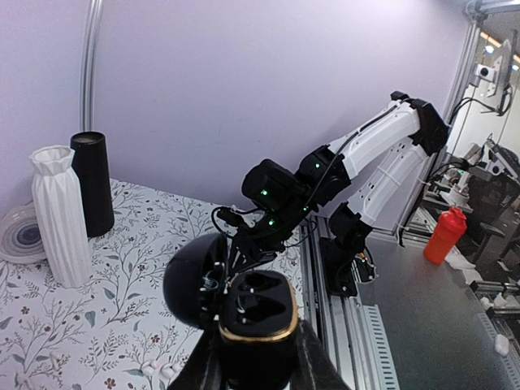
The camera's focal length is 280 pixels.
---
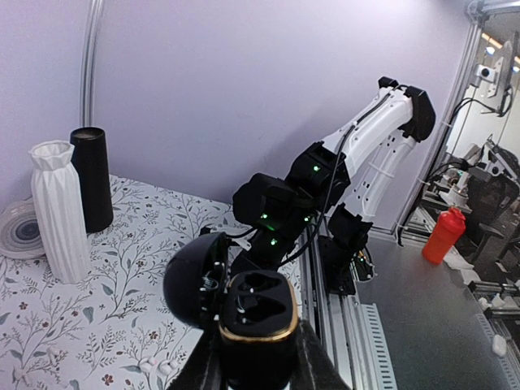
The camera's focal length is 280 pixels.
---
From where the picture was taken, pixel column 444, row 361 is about 39.5 cm away.
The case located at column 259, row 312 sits 7.3 cm from the camera.
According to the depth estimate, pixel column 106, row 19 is 60.1 cm from the camera.
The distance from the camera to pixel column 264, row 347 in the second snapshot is 6.3 cm.
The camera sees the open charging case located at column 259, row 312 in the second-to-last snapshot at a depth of 7.1 cm.
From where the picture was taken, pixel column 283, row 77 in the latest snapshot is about 64.8 cm away.
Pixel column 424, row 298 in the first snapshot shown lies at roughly 56.0 cm from the camera.
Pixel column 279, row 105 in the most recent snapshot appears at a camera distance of 68.2 cm.
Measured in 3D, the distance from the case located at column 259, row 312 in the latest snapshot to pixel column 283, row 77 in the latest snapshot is 66.0 cm.
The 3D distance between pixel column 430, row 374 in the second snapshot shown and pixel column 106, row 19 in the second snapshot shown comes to 114.1 cm.
